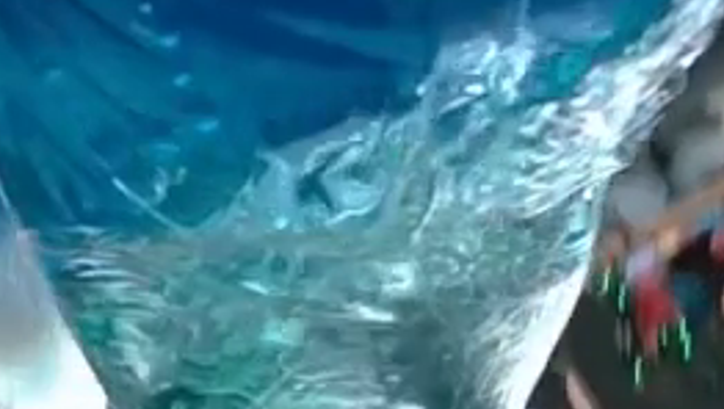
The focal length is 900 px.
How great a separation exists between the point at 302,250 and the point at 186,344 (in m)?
0.012

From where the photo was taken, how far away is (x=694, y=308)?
11.193 ft

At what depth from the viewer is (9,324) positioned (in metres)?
0.222

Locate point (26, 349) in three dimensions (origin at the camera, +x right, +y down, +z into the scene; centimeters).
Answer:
(-8.8, 3.8, 22.3)

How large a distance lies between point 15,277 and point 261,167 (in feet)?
0.605

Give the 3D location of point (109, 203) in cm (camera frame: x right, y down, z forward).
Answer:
(-1.8, 0.0, 6.0)

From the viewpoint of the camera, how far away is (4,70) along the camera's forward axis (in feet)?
0.196

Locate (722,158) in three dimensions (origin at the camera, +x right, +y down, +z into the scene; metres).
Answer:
(1.227, -0.146, 3.315)

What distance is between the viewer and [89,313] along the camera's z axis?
65 mm

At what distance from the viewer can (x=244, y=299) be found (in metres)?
0.063

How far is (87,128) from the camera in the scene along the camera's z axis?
0.194 feet

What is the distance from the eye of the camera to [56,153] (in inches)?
2.37

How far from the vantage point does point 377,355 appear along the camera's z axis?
0.067 m

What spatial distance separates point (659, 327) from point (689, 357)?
0.153 metres

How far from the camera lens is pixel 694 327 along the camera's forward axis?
134.28 inches

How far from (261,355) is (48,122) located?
0.073ft

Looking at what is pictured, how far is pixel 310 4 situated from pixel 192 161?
1.3cm
